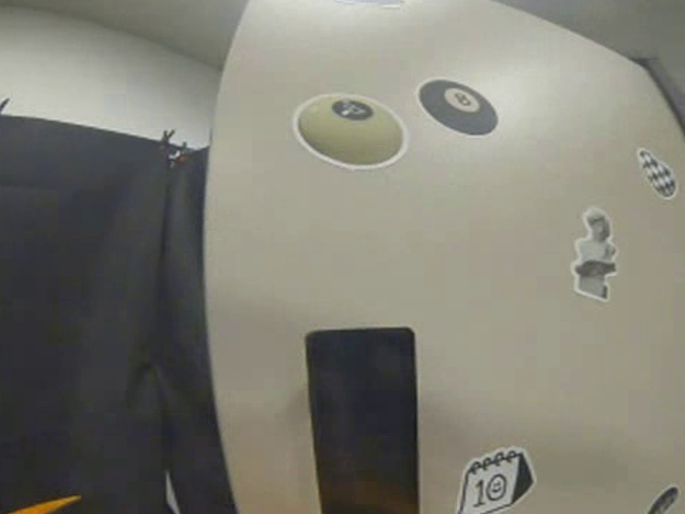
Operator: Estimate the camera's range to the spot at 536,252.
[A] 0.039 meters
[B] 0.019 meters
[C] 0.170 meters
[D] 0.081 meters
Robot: C
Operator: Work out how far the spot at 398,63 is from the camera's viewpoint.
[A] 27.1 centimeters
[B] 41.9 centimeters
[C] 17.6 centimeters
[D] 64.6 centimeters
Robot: C
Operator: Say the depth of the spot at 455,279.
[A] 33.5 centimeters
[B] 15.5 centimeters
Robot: B
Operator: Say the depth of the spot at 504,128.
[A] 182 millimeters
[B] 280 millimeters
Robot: A
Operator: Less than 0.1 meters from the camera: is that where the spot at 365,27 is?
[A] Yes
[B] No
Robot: B
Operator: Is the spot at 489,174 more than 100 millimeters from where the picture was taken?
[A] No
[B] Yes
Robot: B
